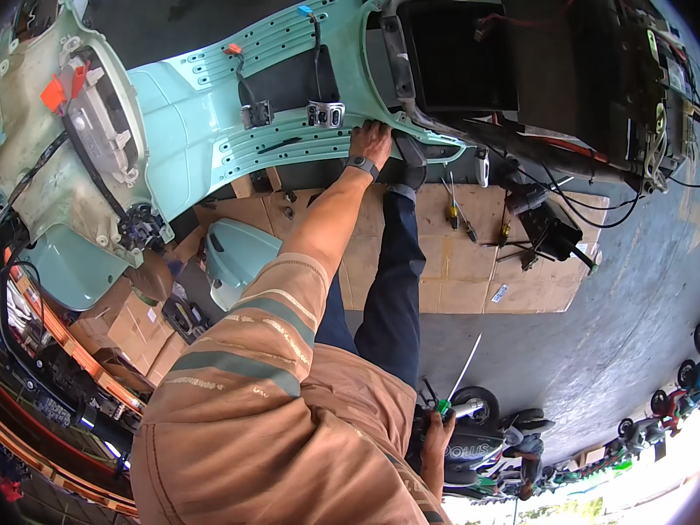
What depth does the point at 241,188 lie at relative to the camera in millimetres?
1086

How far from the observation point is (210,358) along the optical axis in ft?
0.506

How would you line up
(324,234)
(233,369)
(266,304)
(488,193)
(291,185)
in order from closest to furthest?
(233,369), (266,304), (324,234), (488,193), (291,185)

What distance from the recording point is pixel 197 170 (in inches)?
22.07

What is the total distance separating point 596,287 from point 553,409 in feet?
7.109

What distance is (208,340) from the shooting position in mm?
169

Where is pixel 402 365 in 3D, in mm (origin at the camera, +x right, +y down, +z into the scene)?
(113, 220, 544)

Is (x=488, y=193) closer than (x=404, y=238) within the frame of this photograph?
No

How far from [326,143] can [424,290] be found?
95.0 cm

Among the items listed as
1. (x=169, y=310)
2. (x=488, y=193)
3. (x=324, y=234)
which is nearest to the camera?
(x=324, y=234)

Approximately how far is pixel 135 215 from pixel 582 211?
1.479 meters

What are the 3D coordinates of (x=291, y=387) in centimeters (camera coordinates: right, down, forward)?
(-4.3, 9.3, 18.2)

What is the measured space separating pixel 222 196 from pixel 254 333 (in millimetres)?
1213

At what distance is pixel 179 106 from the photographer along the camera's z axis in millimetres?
438

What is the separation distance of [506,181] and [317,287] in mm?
906

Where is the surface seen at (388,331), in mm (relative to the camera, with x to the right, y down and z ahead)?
(87, 155, 594)

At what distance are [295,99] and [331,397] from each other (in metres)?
0.577

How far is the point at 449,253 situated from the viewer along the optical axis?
3.843 feet

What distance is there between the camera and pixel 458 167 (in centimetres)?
92.8

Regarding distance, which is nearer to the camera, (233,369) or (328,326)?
(233,369)

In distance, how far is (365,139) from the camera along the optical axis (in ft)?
1.602

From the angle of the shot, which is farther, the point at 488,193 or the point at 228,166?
the point at 488,193

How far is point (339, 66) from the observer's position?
41.7 centimetres
